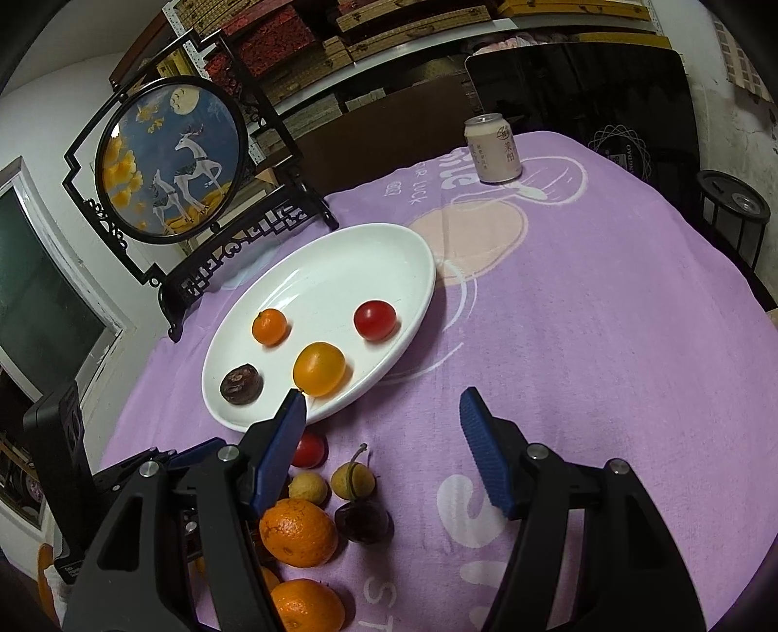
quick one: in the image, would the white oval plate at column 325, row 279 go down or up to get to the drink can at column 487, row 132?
Up.
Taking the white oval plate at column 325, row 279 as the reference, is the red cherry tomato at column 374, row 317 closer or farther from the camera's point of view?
Closer.
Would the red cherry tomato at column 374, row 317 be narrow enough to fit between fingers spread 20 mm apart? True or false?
False.
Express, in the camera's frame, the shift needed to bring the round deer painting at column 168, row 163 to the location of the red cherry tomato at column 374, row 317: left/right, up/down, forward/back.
Right by 359 mm; down by 261 mm; back by 139 mm.
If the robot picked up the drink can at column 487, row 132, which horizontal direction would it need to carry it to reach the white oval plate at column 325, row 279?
Left.
